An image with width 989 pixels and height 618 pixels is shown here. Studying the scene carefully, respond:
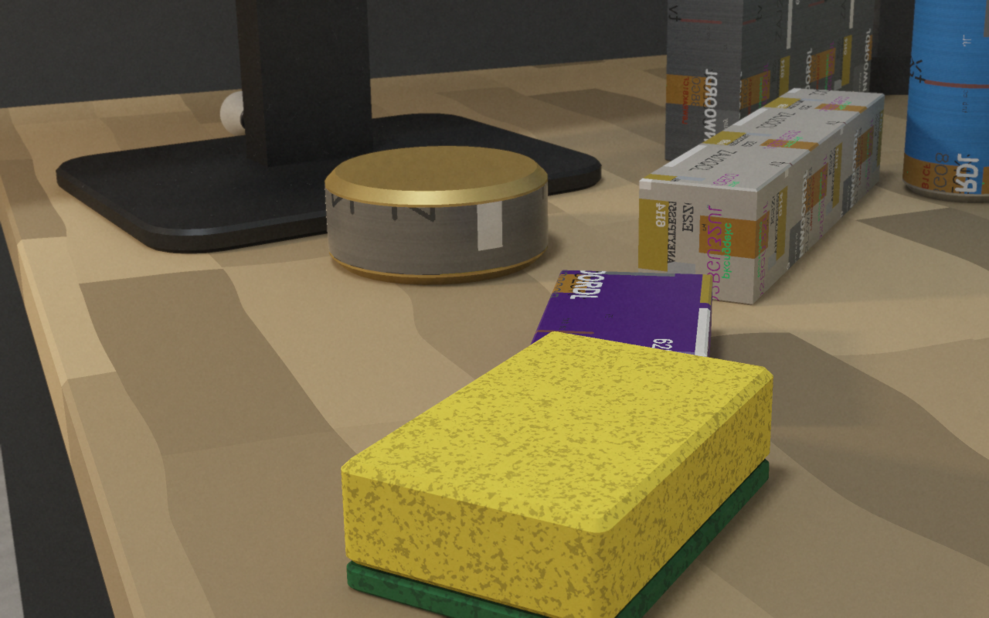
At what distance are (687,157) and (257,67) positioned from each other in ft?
0.74

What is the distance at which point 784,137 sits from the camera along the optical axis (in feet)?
1.85

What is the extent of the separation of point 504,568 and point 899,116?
0.59 meters

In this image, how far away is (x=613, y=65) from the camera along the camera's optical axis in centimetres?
100.3

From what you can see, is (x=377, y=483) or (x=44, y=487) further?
(x=44, y=487)

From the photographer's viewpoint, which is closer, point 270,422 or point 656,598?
point 656,598

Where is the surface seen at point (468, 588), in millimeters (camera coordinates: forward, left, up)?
(298, 5, -58)

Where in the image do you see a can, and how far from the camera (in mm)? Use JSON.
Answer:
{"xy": [436, 214], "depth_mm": 514}

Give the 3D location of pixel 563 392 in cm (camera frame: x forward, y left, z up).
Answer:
(34.3, -1.6, -2.0)

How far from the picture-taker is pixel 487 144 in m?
0.71

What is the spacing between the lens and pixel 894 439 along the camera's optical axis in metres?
0.39

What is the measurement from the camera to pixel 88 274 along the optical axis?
547 millimetres

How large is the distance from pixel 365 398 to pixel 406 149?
18.4 cm

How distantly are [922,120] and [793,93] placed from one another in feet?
0.20

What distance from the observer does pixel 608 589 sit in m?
0.28

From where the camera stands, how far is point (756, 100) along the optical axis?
2.295 feet

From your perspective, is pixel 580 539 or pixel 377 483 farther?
pixel 377 483

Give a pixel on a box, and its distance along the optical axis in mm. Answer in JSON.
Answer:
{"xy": [761, 191], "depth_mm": 489}

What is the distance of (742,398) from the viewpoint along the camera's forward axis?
0.34 m
